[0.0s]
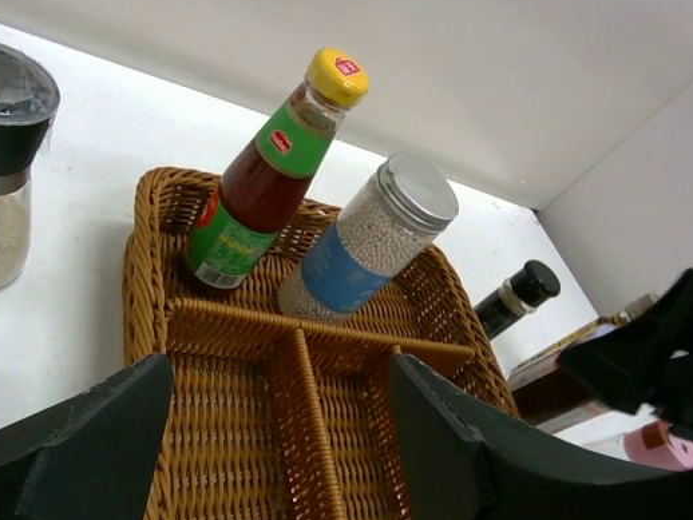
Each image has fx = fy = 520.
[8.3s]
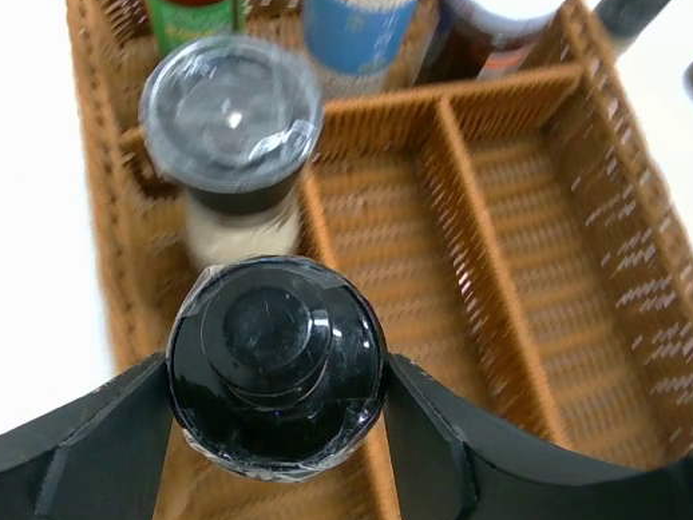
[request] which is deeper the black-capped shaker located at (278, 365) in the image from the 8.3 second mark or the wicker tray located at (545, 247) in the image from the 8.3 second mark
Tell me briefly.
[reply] Farther: the wicker tray
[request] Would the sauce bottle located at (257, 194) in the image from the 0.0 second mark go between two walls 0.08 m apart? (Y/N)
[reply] Y
